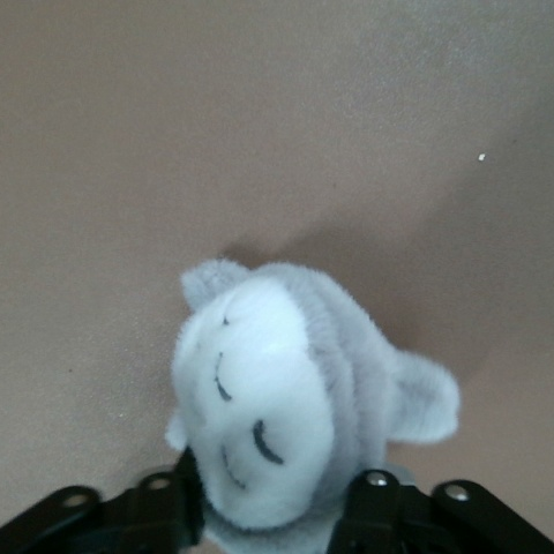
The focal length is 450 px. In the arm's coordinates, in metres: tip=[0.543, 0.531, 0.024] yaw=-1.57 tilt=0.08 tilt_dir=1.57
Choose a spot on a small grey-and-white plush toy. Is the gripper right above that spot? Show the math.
Small grey-and-white plush toy: at (296, 392)
Where the gripper would land: (277, 441)
Error right in the image ≈ 0.010 m
Error up in the image ≈ 0.034 m
Image right, in the arm's axes = (cos(yaw), sin(yaw)) = (cos(-1.57), sin(-1.57)) = (0.001, -1.000)
Image up, in the arm's axes = (-sin(yaw), cos(yaw)) = (1.000, 0.001)
Move = error right × image right + error up × image up = 0.010 × (0.001, -1.000) + 0.034 × (1.000, 0.001) = (0.034, -0.010) m
Goal = tip + move = (0.543, 0.531) + (0.034, -0.010) = (0.577, 0.521) m
Distance to move = √(0.034² + (-0.010)²) = 0.035 m
Lined up (within 0.02 m)? 0.035 ≥ 0.02, so no
